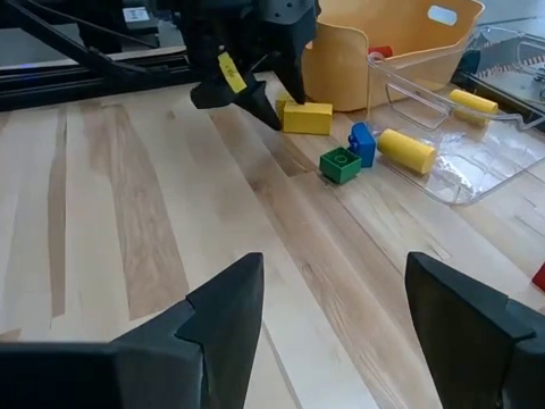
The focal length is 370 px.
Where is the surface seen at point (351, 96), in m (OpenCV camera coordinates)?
(0.107, -0.147, 0.493)

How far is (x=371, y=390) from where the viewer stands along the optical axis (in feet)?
0.776

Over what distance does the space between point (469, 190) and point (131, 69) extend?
0.499 m

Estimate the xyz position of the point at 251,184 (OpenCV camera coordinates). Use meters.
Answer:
(-0.022, -0.021, 0.402)

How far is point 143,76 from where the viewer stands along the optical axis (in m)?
0.575

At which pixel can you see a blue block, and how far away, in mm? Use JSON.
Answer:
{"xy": [361, 143], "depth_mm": 400}

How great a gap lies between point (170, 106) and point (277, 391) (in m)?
0.430

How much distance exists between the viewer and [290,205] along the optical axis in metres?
0.375

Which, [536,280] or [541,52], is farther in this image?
[541,52]

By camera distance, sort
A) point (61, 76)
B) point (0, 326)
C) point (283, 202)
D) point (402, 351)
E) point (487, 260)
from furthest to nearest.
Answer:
point (61, 76)
point (283, 202)
point (487, 260)
point (0, 326)
point (402, 351)

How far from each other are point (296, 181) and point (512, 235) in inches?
8.69

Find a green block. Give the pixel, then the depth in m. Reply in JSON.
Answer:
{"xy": [340, 165], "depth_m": 0.394}

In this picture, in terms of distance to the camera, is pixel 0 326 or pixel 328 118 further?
pixel 328 118

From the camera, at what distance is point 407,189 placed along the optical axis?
389 mm

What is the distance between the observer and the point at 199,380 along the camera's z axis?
63 mm

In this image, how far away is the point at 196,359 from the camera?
0.205 feet

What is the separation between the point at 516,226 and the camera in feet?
1.127

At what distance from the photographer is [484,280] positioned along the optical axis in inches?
11.74

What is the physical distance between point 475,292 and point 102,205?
373mm
